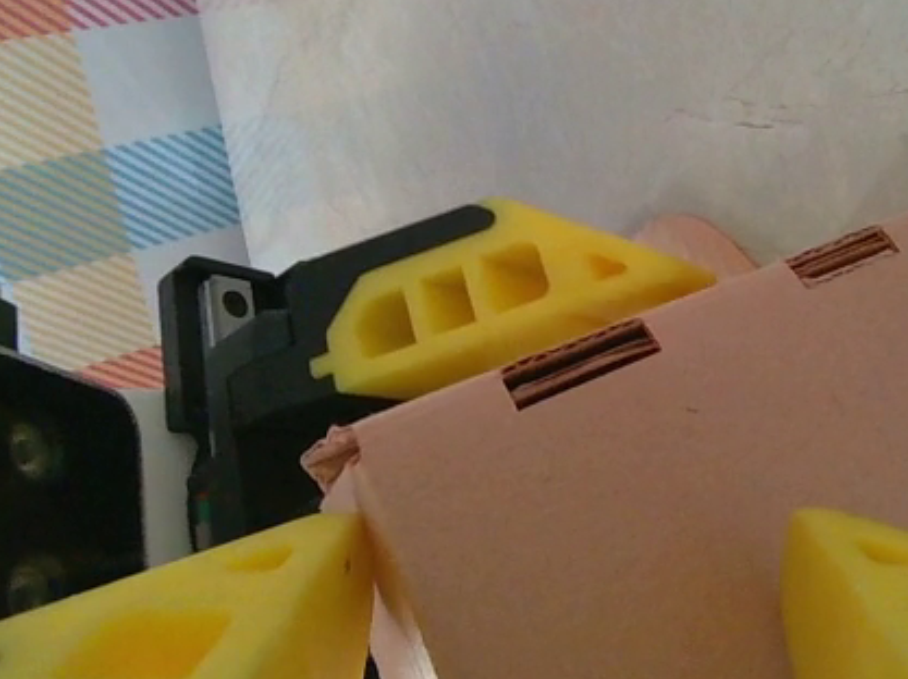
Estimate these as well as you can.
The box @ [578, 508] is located 6 mm from the end effector's fingertips.
